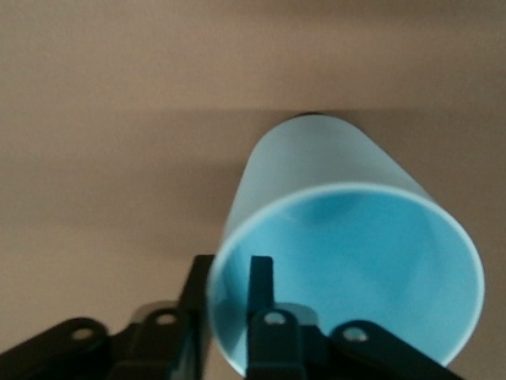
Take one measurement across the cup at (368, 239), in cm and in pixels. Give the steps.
Physical size ≈ 6.5 cm
Endpoints: (221, 247), (467, 235)
Size in pixels = √((467 − 221)² + (247 − 235)²) = 246 px
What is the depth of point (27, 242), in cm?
22.4
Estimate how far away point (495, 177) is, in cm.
20.3
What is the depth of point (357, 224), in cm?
19.7
